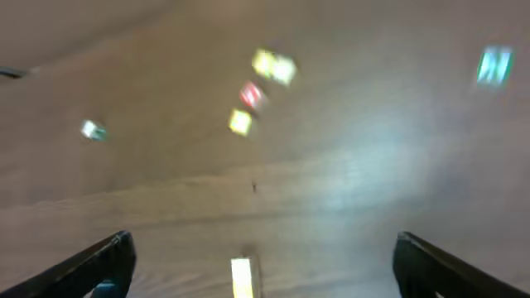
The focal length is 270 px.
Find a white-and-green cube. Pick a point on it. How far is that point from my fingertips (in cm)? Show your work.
Where the fingertips would meet: at (262, 246), depth ≈ 9.5 cm
White-and-green cube: at (495, 60), depth ≈ 30.4 cm
Forward = object depth − fingertip depth = 30.4 − 9.5 = 20.9 cm
Right of the fingertips ≈ 26.7 cm
Down from the fingertips ≈ -13.4 cm
Straight-line distance = √(forward² + right² + down²) = √(20.9² + 26.7² + (-13.4)²) = 36.5 cm
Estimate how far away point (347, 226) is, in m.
0.352
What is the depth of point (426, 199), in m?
0.319
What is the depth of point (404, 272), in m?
0.088
